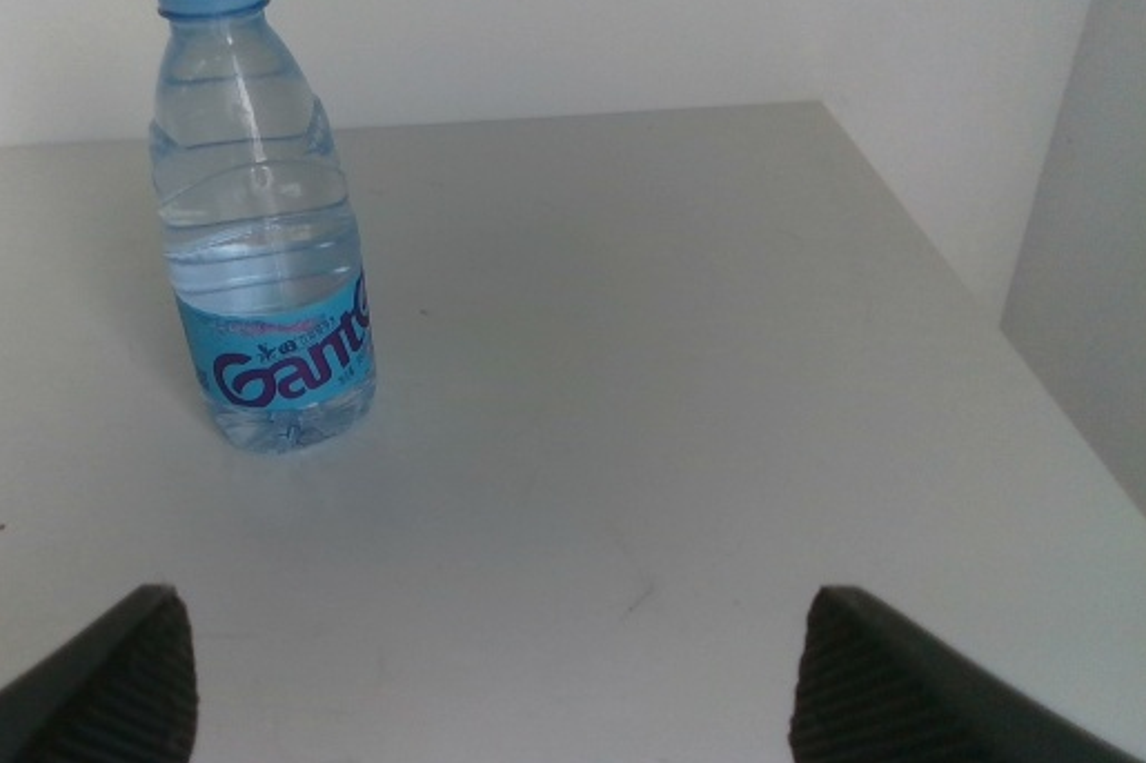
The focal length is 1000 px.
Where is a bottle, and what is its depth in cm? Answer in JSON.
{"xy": [250, 183], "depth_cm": 31.5}
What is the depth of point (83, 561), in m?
0.326
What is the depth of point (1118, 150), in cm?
58.1
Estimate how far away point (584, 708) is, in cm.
26.7
